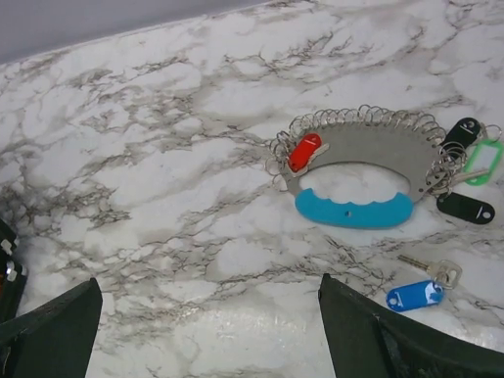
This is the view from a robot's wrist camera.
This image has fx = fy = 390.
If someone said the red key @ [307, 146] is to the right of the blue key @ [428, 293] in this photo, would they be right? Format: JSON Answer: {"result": "no"}
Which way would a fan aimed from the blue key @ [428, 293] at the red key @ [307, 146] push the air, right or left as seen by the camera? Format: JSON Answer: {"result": "left"}
